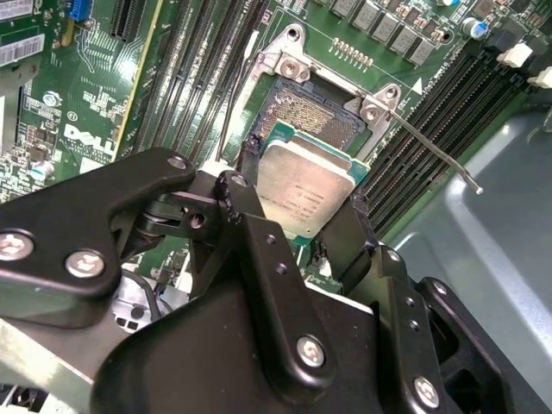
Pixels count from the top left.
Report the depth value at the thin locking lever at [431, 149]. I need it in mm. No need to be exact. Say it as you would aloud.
One hundred eighty-five millimetres
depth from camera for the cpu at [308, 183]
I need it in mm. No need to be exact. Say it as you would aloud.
One hundred forty-nine millimetres
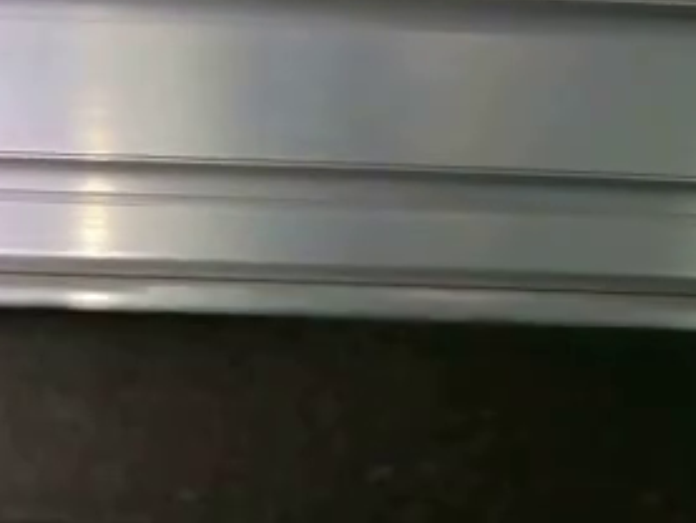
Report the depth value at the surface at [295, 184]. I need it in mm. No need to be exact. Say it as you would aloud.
Two hundred twenty-four millimetres
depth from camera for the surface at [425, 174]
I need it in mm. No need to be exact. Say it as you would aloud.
Two hundred twenty-four millimetres
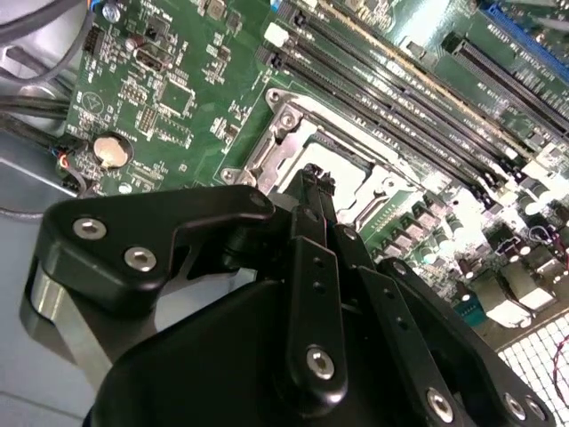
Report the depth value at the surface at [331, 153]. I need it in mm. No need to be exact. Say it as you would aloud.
One hundred ninety-four millimetres
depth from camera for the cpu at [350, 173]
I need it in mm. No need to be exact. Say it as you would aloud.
Two hundred millimetres
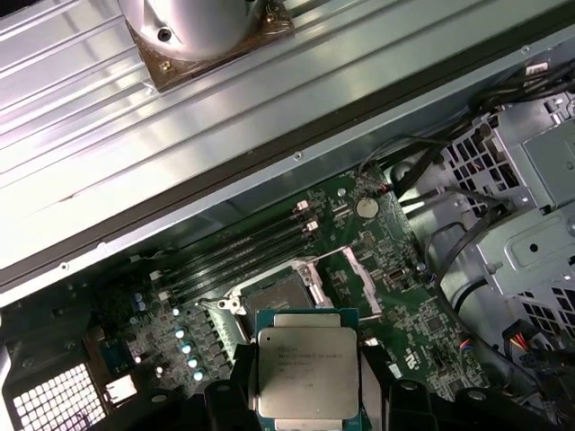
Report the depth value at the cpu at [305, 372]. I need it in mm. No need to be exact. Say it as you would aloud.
One hundred forty-seven millimetres
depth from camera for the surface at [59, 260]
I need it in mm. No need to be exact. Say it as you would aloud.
One hundred eighty-seven millimetres
